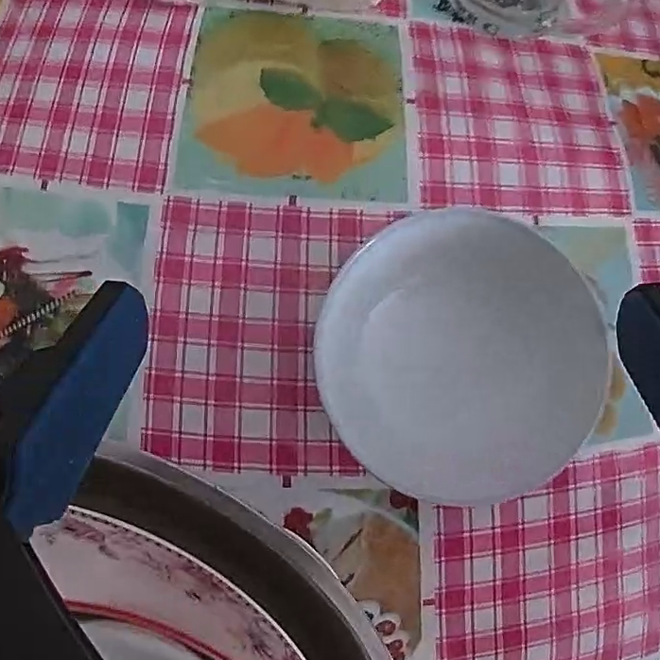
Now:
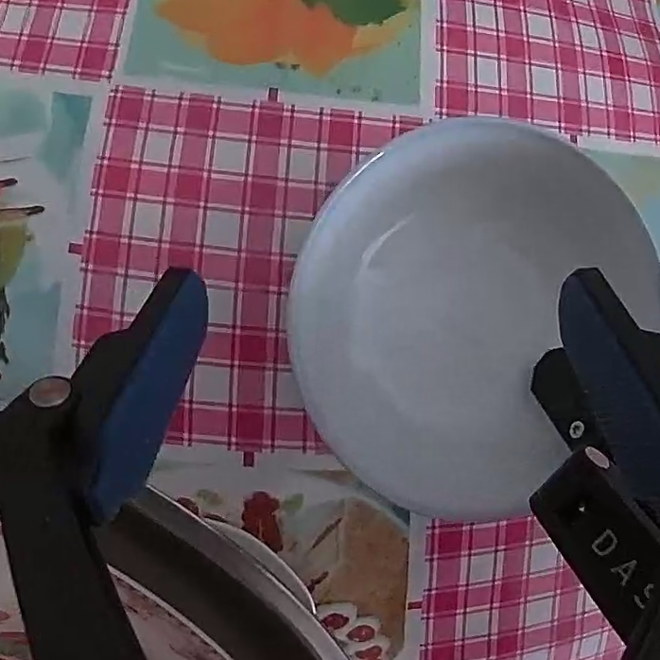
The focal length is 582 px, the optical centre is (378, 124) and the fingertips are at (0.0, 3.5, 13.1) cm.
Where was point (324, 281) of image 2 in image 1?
[337, 340]
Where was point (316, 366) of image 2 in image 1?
[335, 406]
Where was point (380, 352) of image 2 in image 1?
[387, 393]
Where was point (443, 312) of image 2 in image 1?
[436, 361]
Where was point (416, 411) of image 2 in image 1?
[420, 438]
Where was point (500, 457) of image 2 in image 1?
[492, 471]
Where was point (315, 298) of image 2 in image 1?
[331, 354]
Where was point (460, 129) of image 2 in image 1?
[438, 217]
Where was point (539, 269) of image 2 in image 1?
[511, 326]
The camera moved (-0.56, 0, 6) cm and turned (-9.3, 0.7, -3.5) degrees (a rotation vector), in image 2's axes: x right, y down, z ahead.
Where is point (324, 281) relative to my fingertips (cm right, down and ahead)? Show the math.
Same point in image 1: (337, 340)
Lens distortion: too large to triangulate
Estimated depth ≈ 14.6 cm
Right of the camera ≈ -1.4 cm
Down from the camera ≈ 4.1 cm
Offset = (right, down, depth) − fingertips = (-1.4, 4.1, 14.6) − (0.0, 3.5, 13.1) = (-1.4, 0.6, 1.5) cm
If I closed now, would that point be between the fingertips? maybe
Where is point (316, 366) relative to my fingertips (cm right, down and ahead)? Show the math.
Same point in image 1: (335, 406)
Lens distortion: too large to triangulate
Estimated depth ≈ 13.5 cm
Right of the camera ≈ -1.5 cm
Down from the camera ≈ 6.0 cm
Offset = (right, down, depth) − fingertips = (-1.5, 6.0, 13.5) − (0.0, 3.5, 13.1) = (-1.5, 2.5, 0.4) cm
If I closed now, would that point be between the fingertips? no
